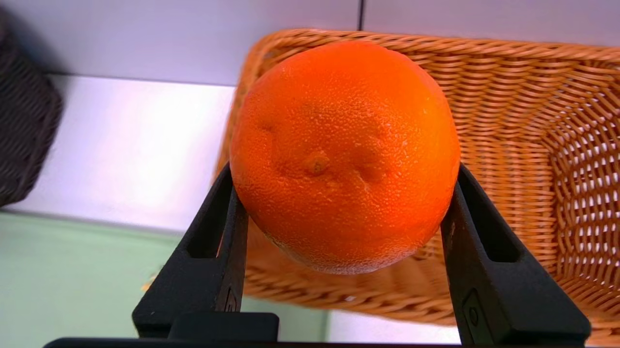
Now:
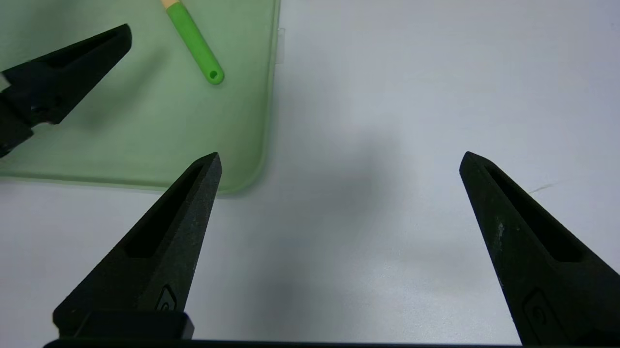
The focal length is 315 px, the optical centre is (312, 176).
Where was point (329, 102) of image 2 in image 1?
out of view
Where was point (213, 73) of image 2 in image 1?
out of view
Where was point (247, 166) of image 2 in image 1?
out of view
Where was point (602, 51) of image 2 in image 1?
out of view
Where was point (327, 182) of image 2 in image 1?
out of view
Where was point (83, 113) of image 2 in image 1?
out of view
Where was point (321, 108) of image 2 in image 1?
out of view
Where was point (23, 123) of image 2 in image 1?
out of view
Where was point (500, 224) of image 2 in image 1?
on the gripper
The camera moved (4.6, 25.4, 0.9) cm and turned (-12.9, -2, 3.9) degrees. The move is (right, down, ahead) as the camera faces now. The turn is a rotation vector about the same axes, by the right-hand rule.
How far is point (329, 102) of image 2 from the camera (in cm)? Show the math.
Same point in image 1: out of view, so can't triangulate
Depth ~ 24.6 cm
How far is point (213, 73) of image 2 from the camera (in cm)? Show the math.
Same point in image 1: out of view, so can't triangulate
Depth ~ 25.1 cm
